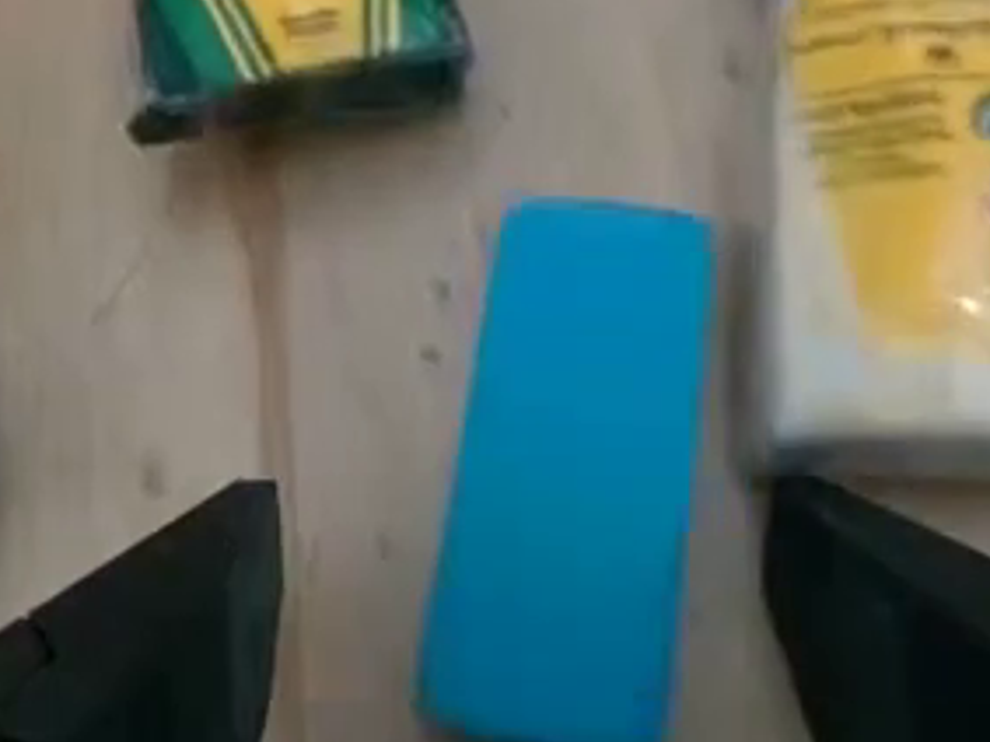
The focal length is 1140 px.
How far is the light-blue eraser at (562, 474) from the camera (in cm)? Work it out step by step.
Real size ≈ 2.2 cm
Edges: (459, 462), (692, 491)
Size in pixels = √((692 - 459)² + (491 - 462)²) = 235 px
Depth = focal length · real size / size in pixels = 1140 · 2.2 / 235 = 10.7 cm
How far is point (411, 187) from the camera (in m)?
0.132
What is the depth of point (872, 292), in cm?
10.4
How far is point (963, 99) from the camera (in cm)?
10.8
